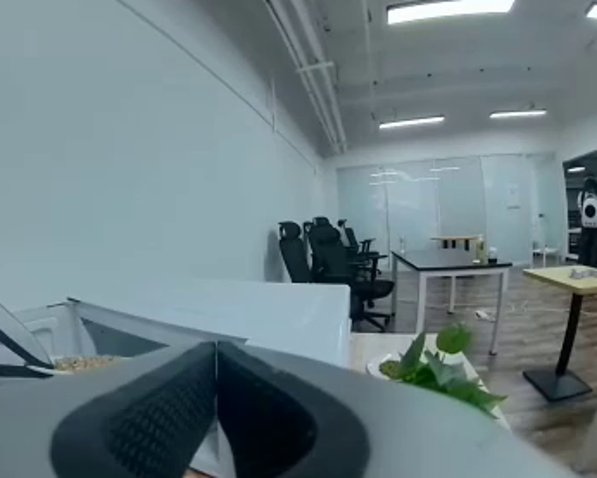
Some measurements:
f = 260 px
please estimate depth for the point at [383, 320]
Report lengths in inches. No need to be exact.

Estimated at 118 inches.

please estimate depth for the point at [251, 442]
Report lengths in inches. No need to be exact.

Estimated at 3 inches.

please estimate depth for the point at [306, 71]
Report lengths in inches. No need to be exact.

Estimated at 99 inches.

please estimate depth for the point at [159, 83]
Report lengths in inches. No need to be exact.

Estimated at 38 inches.

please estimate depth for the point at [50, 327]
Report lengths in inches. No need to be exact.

Estimated at 11 inches.

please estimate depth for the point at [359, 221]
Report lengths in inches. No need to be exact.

Estimated at 216 inches.

